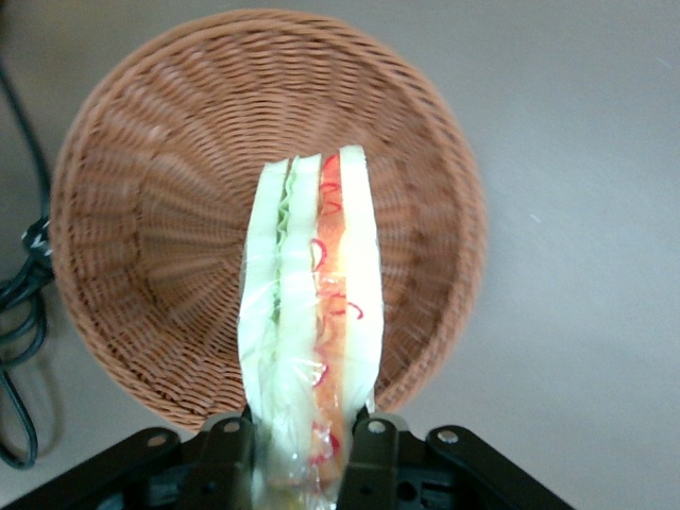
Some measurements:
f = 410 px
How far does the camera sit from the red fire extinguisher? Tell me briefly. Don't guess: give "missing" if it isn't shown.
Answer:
missing
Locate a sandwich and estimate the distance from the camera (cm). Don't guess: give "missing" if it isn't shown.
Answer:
<310, 319>, 13.6 centimeters
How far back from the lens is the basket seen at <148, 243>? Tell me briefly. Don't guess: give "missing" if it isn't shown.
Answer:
Roughly 32.1 centimeters.
